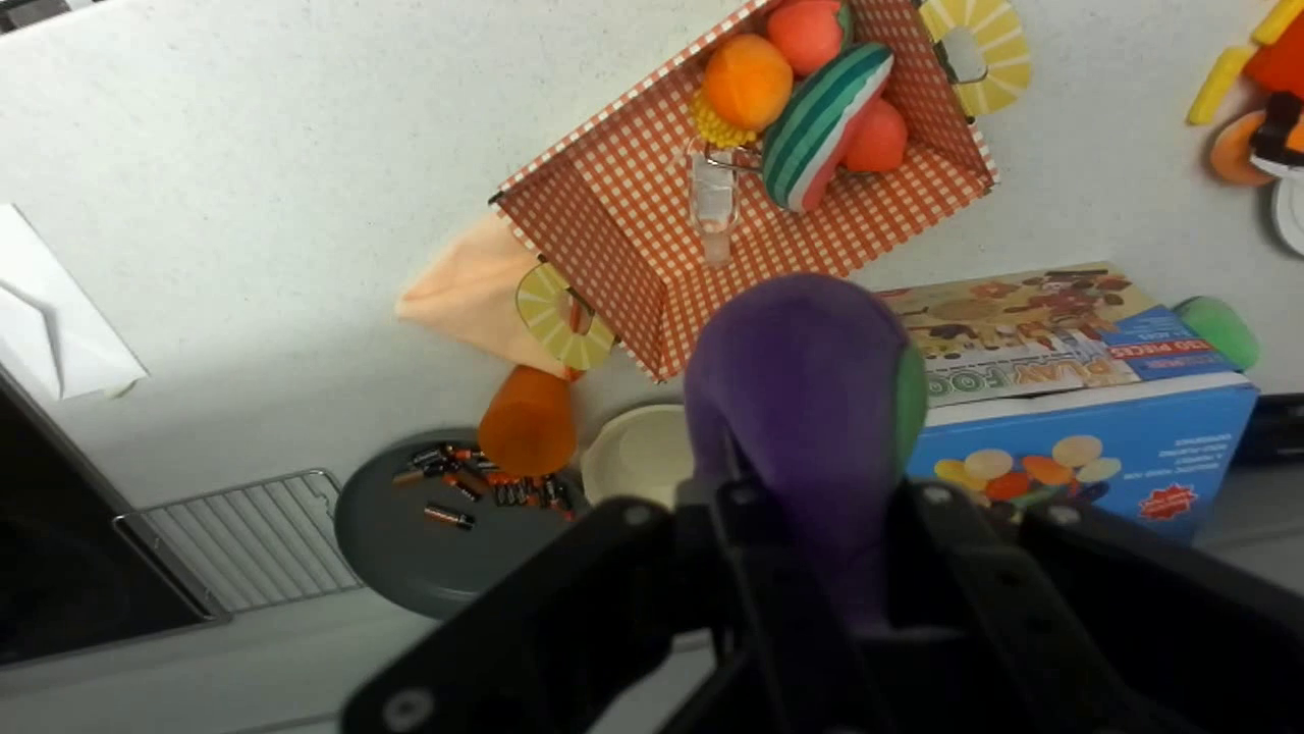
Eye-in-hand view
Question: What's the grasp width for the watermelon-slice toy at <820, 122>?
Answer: I'd estimate 1.6 in.

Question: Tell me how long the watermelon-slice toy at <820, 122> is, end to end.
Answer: Roughly 4.4 in at its longest.

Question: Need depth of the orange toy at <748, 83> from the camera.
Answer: Close to 17.9 in.

